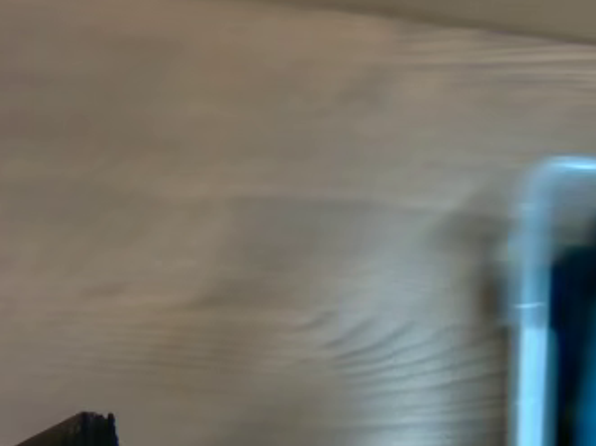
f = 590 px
measured depth of the surface at (265, 301): 44.5cm
the surface at (283, 333) depth value: 43.8cm
distance camera to the surface at (224, 94): 48.9cm
the surface at (283, 371) camera range: 43.2cm
